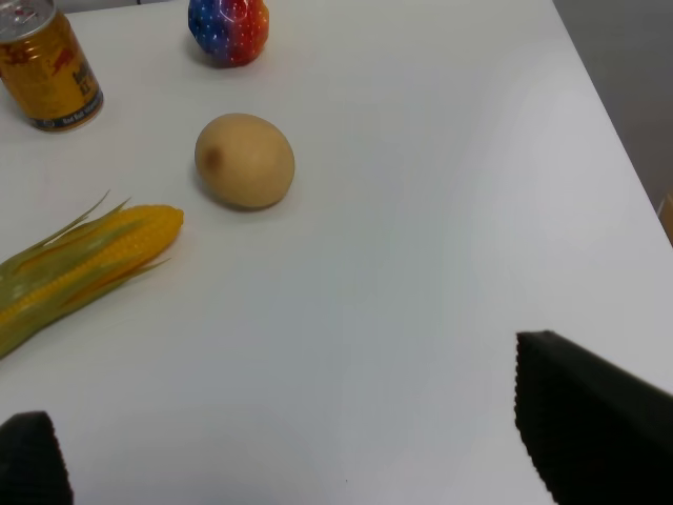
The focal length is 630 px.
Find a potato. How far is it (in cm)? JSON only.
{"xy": [244, 157], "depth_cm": 44.1}
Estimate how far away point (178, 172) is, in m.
0.515
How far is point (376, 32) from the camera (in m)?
0.626
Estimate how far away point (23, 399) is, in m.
0.395
